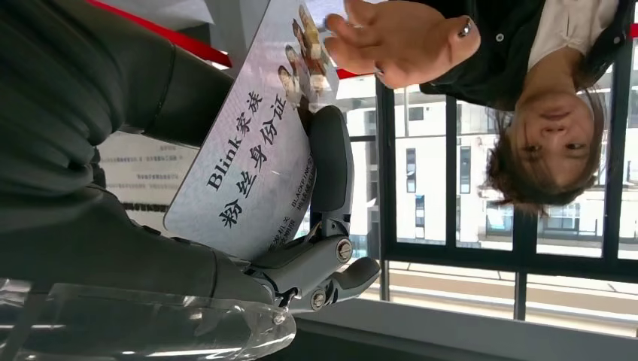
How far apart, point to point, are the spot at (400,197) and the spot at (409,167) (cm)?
approx. 37.0 centimetres
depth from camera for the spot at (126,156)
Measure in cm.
approx. 386.6 centimetres
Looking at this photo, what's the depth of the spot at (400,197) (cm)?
approx. 384.2 centimetres
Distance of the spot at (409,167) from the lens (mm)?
approx. 3790 millimetres
